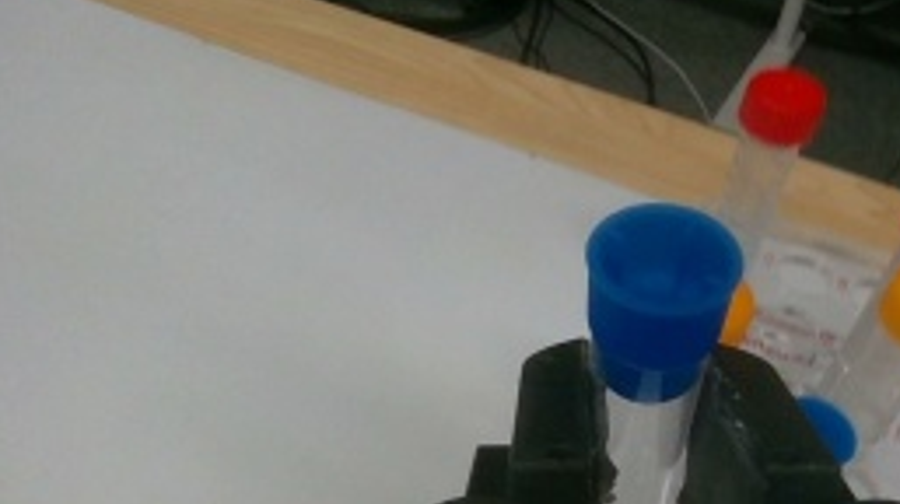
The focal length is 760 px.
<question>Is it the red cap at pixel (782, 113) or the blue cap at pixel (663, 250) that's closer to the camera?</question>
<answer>the blue cap</answer>
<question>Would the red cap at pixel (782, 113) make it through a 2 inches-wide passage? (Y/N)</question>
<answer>Y</answer>
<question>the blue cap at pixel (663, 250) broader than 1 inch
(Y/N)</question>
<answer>N</answer>
